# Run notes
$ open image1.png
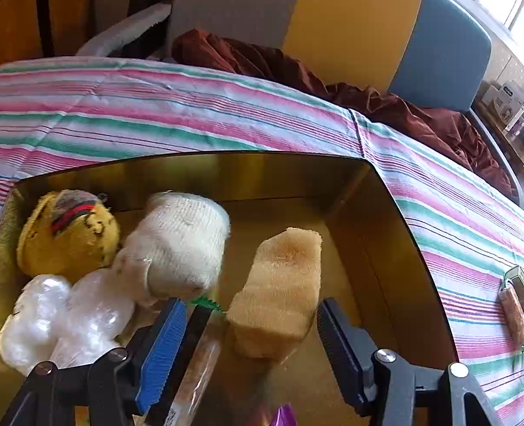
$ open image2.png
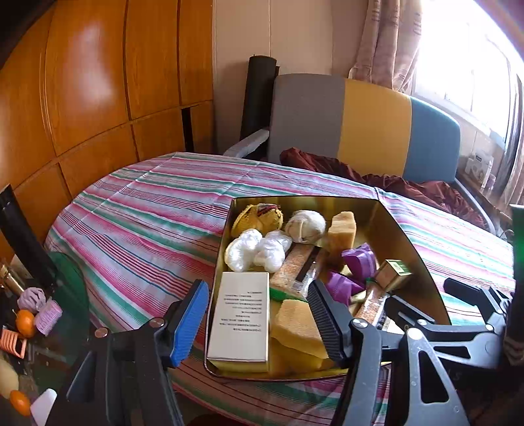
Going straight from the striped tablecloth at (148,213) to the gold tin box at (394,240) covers 48.1 cm.
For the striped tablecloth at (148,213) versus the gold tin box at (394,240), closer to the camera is the gold tin box.
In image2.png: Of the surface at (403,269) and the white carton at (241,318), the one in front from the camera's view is the white carton at (241,318).
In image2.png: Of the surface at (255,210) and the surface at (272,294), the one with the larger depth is the surface at (255,210).
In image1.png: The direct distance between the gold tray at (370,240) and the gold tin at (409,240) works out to 4.1 cm.
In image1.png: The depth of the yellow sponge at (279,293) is 11.8 cm.
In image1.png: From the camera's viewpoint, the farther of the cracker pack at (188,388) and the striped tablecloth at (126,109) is the striped tablecloth.
